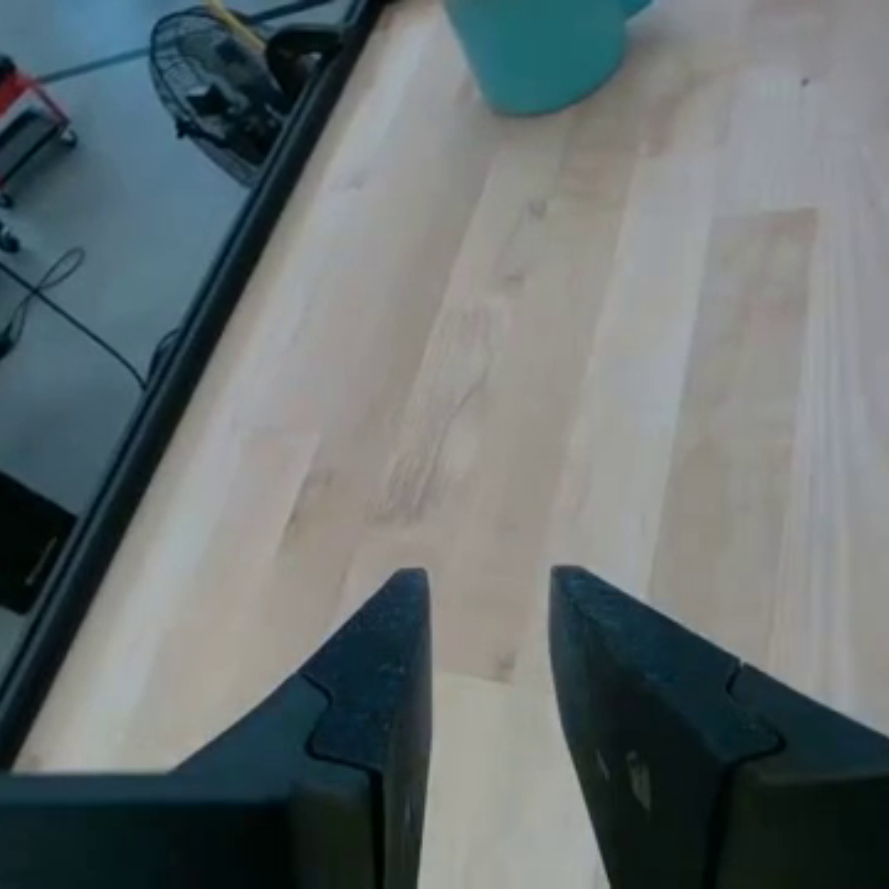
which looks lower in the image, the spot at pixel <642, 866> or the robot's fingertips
the spot at pixel <642, 866>
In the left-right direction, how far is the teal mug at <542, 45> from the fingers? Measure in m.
right: 0.066 m
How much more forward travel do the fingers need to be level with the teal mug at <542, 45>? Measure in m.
0.427 m
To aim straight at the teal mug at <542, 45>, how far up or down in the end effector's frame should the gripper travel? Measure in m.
up: 0.121 m
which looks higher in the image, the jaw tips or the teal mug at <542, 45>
the teal mug at <542, 45>
